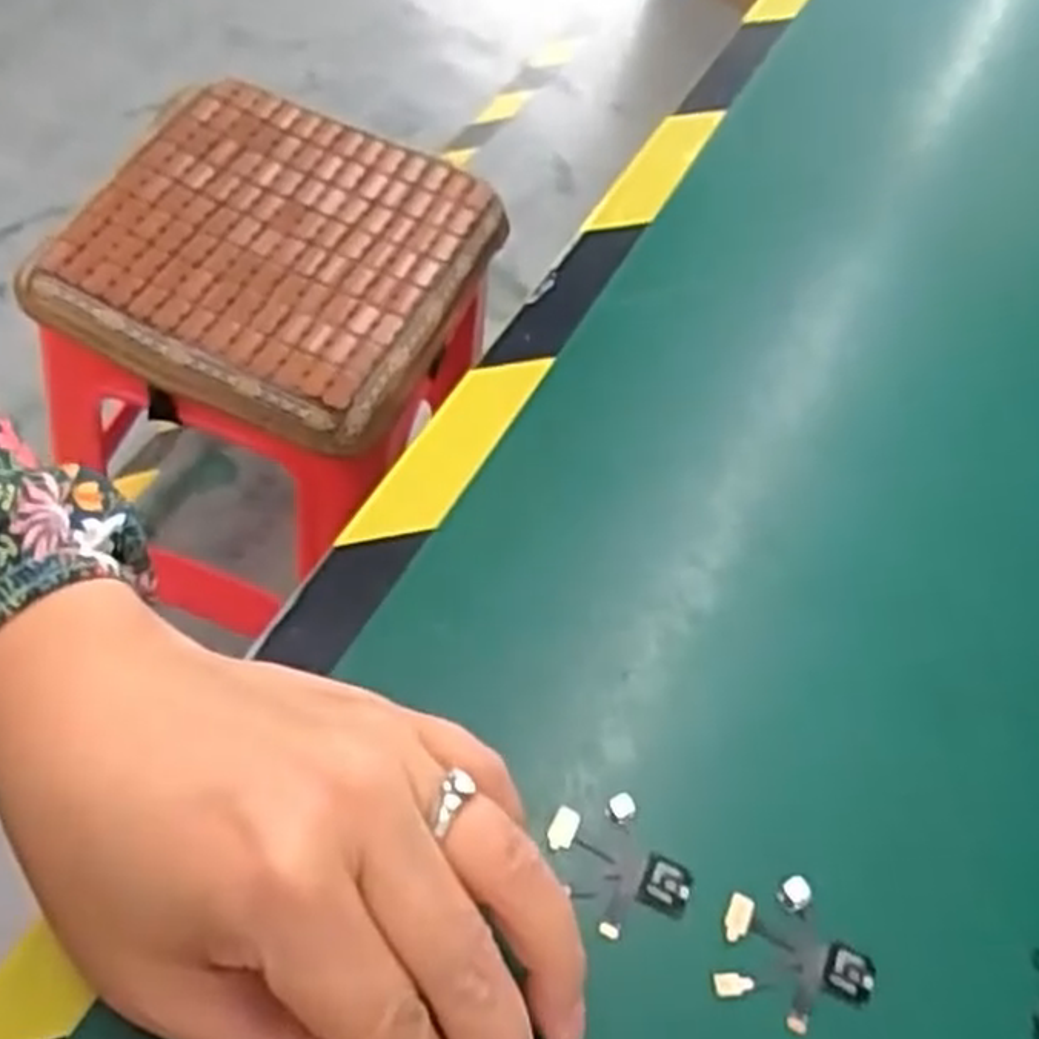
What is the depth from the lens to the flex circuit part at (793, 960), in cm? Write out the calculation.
Opposite edges: (711, 977), (876, 977)
Physical span across the view: about 3.9 cm
Apparent span = 876 - 711 = 165 px
Focal length: about 1100 px
Distance = focal length * physical span / apparent span = 1100 * 3.9 / 165 = 26.0 cm
